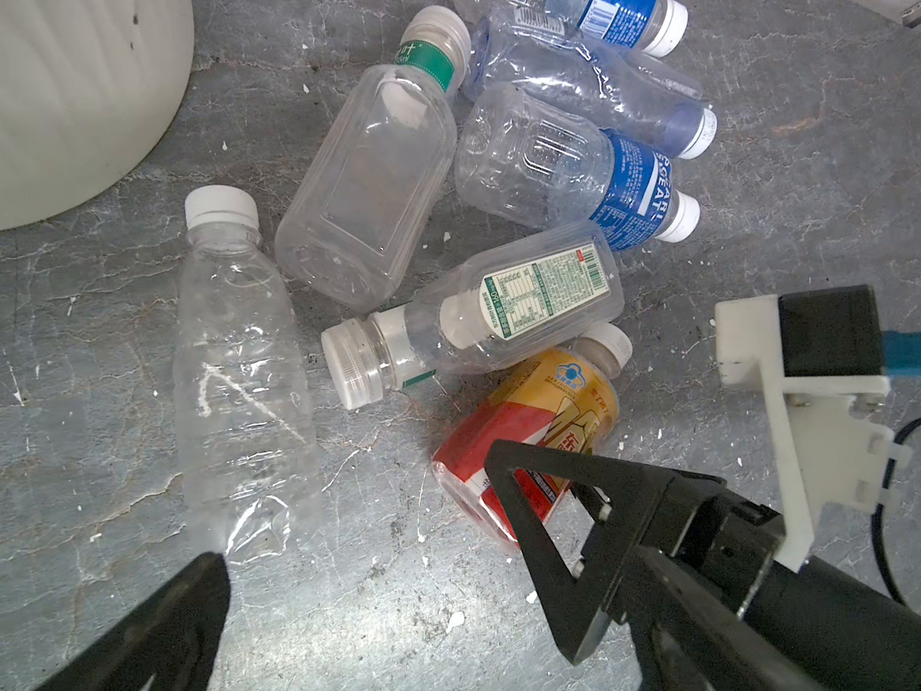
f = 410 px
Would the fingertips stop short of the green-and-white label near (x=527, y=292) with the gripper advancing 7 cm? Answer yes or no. Yes
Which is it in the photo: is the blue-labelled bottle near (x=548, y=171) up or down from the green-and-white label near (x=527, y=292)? Up
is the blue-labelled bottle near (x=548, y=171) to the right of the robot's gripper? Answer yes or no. Yes
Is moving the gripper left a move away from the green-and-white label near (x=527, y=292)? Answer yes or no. Yes
